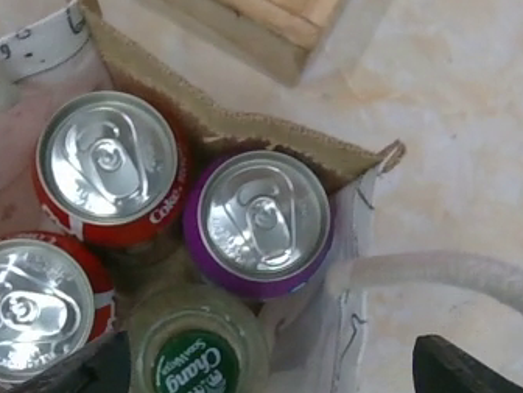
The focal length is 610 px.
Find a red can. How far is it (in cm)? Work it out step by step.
Location: (109, 177)
Opposite edges: (105, 246), (119, 92)
Size in pixels = √((119 - 105)² + (246 - 92)²) = 155 px
Real size ≈ 6.1 cm
Distance from the camera = focal length × real size / size in pixels = 610 × 6.1 / 155 = 24.0 cm
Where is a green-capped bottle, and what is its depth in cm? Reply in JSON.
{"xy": [200, 345], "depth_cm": 18.5}
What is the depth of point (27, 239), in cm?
23.1
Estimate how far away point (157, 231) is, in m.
0.256
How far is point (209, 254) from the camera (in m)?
0.246
